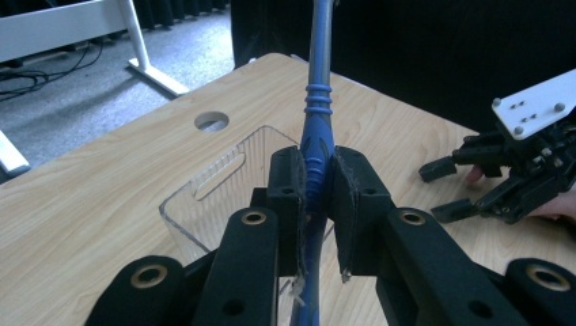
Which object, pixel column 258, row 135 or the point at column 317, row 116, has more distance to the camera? Pixel column 258, row 135
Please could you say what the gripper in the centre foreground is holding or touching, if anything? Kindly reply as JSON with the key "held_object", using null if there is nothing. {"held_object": "long blue rod-like object with ridges"}
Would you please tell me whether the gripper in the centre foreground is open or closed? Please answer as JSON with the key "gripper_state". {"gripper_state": "closed"}
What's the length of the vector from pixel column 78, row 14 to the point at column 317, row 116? Approximately 1683 millimetres
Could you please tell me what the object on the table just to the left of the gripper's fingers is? It is a clear, ribbed plastic container.
